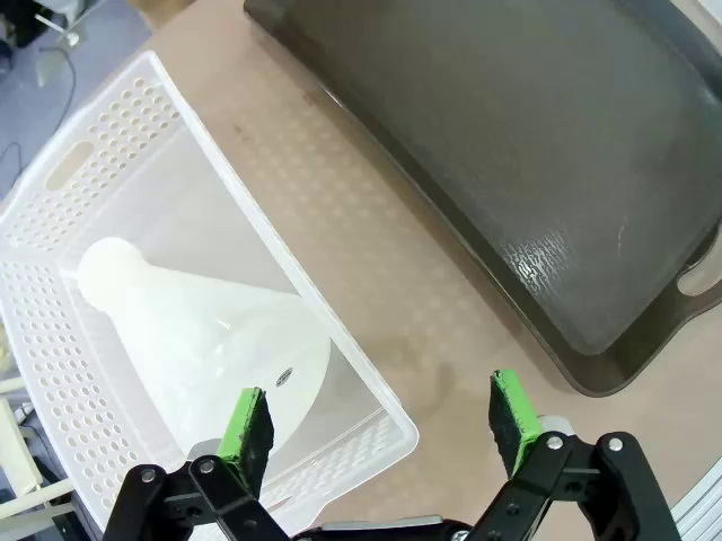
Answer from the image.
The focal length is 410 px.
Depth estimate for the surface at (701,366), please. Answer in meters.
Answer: 0.217m
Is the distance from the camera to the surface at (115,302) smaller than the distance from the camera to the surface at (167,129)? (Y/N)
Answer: Y
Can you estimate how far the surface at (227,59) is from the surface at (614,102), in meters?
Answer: 0.308m
